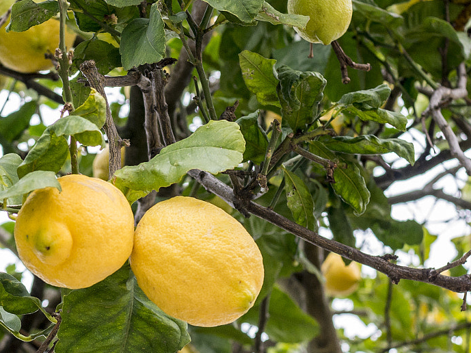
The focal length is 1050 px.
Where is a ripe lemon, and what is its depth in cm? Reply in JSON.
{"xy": [196, 262], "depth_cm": 58.7}
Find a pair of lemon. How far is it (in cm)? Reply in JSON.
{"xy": [156, 250], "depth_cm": 59.3}
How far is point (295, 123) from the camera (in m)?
0.695
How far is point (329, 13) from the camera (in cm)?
73.4
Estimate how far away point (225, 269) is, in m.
0.595
